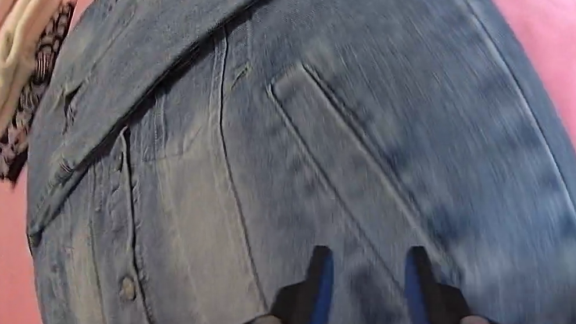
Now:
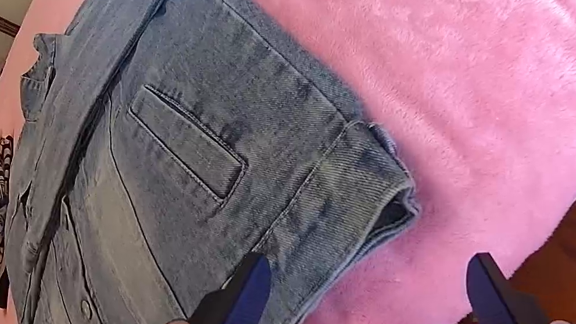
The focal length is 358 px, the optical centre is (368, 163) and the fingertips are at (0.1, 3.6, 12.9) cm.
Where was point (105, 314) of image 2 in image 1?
[157, 312]
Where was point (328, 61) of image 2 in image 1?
out of view
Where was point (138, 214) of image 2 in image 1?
[252, 244]
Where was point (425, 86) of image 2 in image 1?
out of view
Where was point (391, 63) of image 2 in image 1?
out of view
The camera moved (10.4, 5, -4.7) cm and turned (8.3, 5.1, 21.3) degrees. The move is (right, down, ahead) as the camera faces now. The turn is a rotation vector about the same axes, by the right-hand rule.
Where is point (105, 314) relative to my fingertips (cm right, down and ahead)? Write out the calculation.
Same point in image 1: (157, 312)
Lens distortion: noticeable, but triangulation still works here
Corrected for the turn = (157, 312) rotated by (-8.3, -5.1, -21.3) degrees = (181, 473)
Shift in y = 473 − 314 = 159 px
Pixels from centre = 473 − 163 = 310 px
Depth = (focal length × move down − pixels from centre × move ahead) ÷ shift = (358 × 5 − 310 × (-4.7)) ÷ 159 = (1790 − (-1457)) ÷ 159 = 3247 ÷ 159 = 20.4 cm
Right of the camera ≈ -20.5 cm
Down from the camera ≈ 11.9 cm
From the fingertips = (right, down, depth) − fingertips = (-20.5, 11.9, 20.4) − (0.1, 3.6, 12.9) = (-20.6, 8.3, 7.5) cm
Between the fingers? no
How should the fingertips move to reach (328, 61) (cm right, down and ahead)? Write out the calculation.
Same point in image 1: out of view, so can't triangulate
Depth by eye ≈ 17.1 cm
Right of the camera ≈ -2.0 cm
Down from the camera ≈ -5.0 cm
From the fingertips = (right, down, depth) − fingertips = (-2.0, -5.0, 17.1) − (0.1, 3.6, 12.9) = (-2.1, -8.6, 4.2) cm
Between the fingers? no
